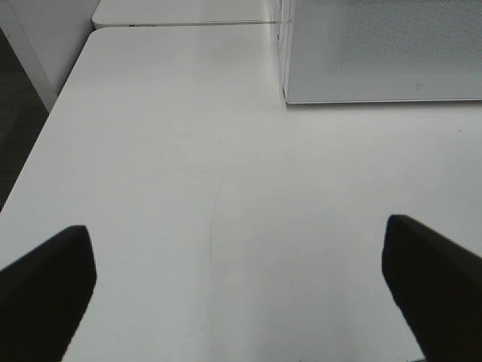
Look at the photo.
1. Compute the lateral displacement of the microwave @ (x=347, y=50) from the center of the fingertips. In cm, please. Format: JSON Positive means right.
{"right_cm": 14}
2. How far forward until the jaws are level with the microwave @ (x=347, y=50) (cm)? Format: JSON
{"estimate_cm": 39}
3. For the microwave @ (x=347, y=50), give the up-or-down offset from the gripper's boresight in the wrist image. In cm, please. Format: JSON Use signs: + is down.
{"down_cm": -4}
